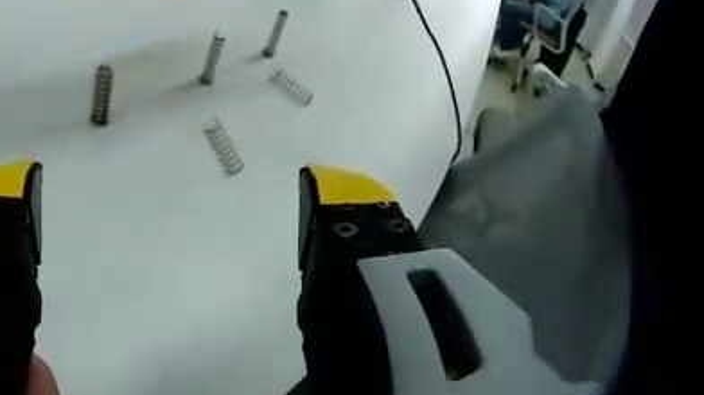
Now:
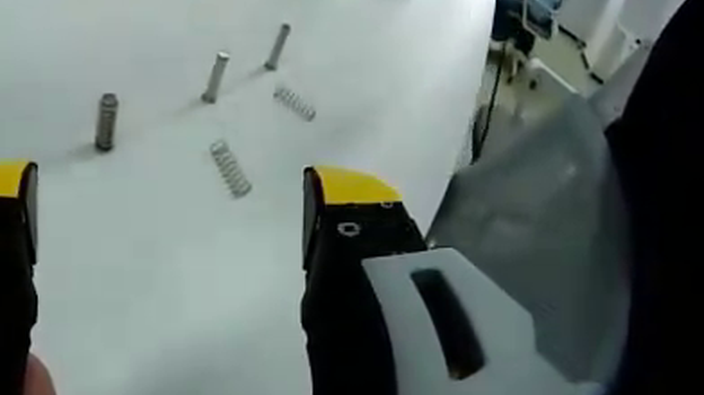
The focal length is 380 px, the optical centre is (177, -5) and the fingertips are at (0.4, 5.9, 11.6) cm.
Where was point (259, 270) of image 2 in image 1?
[250, 250]
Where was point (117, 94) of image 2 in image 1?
[112, 66]
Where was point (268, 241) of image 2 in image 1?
[262, 224]
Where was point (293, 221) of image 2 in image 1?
[288, 210]
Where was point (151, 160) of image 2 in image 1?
[147, 138]
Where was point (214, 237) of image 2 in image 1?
[209, 219]
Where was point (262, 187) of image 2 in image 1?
[254, 165]
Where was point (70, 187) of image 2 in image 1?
[67, 161]
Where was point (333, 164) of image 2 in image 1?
[328, 162]
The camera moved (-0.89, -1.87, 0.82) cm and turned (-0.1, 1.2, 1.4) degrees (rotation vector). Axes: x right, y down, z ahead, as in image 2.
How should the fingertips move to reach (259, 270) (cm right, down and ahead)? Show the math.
Same point in image 1: (250, 250)
Lens distortion: too large to triangulate
Depth by eye ≈ 21.3 cm
Right of the camera ≈ 5.8 cm
Down from the camera ≈ 19.5 cm
From the fingertips = (right, down, depth) − fingertips = (5.8, 19.5, 21.3) − (0.4, 5.9, 11.6) = (5.4, 13.6, 9.7) cm
If I closed now, would that point be between the fingertips? no
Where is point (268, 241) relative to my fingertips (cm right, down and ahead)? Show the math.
Same point in image 1: (262, 224)
Lens distortion: too large to triangulate
Depth by eye ≈ 23.6 cm
Right of the camera ≈ 6.8 cm
Down from the camera ≈ 18.5 cm
From the fingertips = (right, down, depth) − fingertips = (6.8, 18.5, 23.6) − (0.4, 5.9, 11.6) = (6.4, 12.6, 12.0) cm
If I closed now, would that point be between the fingertips? no
